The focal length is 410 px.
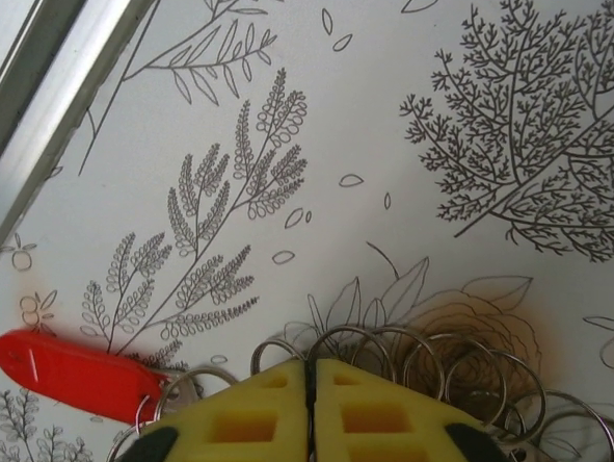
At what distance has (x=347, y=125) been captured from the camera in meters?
0.09

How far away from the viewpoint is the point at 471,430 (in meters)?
0.06

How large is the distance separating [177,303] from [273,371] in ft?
0.12

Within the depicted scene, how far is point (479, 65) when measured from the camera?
0.280 feet

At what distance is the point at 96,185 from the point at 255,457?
0.249 feet

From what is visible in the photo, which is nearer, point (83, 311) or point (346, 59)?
point (346, 59)

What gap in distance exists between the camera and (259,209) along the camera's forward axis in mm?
98

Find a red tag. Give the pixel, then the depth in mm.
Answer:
(68, 371), 111 mm

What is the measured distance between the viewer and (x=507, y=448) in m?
0.11

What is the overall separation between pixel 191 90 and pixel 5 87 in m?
0.05

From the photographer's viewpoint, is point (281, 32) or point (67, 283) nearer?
point (281, 32)

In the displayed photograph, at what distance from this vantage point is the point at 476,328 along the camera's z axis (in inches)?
3.94

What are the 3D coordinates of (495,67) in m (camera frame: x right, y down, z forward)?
(0.040, -0.035, 0.085)

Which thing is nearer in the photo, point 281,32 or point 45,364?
point 281,32

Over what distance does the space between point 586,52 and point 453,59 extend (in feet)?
0.09

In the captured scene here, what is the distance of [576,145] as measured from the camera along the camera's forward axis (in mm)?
88

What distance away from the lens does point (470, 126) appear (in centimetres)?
8.9

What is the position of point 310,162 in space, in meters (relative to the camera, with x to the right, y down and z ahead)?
(0.001, -0.016, 0.094)
